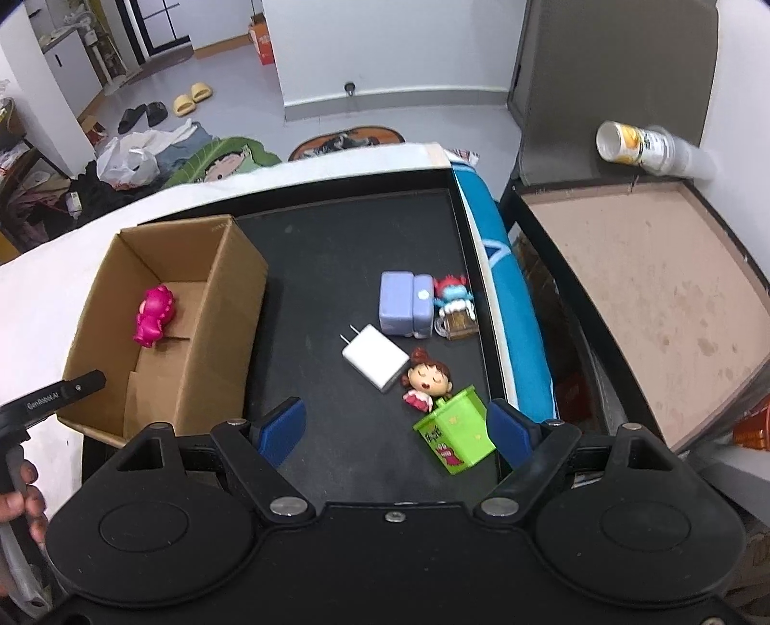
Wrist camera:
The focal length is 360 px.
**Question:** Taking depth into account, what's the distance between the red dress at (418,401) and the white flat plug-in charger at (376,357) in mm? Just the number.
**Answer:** 52

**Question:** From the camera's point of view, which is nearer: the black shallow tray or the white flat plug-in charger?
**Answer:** white flat plug-in charger

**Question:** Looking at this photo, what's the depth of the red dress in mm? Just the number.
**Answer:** 285

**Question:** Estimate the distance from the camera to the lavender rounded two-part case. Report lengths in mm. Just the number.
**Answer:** 294

